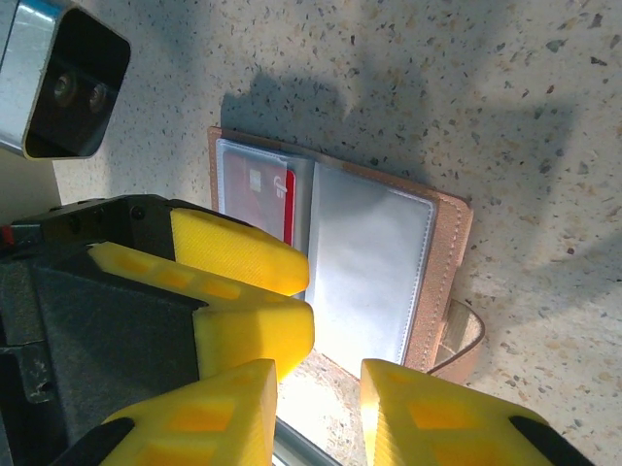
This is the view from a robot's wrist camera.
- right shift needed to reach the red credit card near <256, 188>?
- No.
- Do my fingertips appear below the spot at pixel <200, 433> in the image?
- No.
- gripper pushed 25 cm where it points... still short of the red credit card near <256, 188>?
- No.
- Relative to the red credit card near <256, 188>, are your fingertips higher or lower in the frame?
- Lower.
